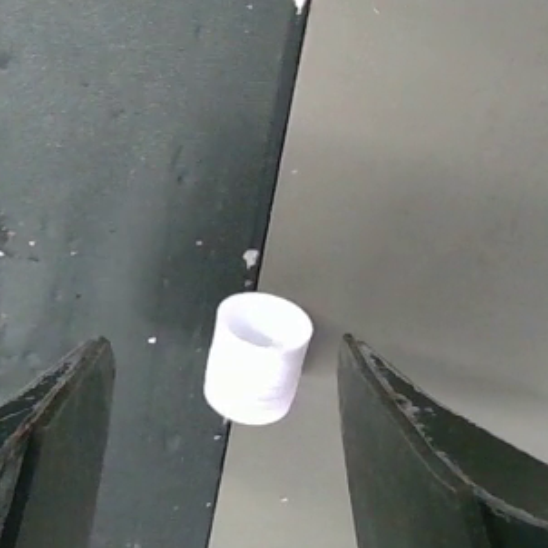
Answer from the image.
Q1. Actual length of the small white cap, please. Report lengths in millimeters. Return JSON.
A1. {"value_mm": 28}

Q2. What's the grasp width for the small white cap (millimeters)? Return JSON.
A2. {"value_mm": 19}

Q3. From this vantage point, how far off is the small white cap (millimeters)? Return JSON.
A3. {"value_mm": 148}

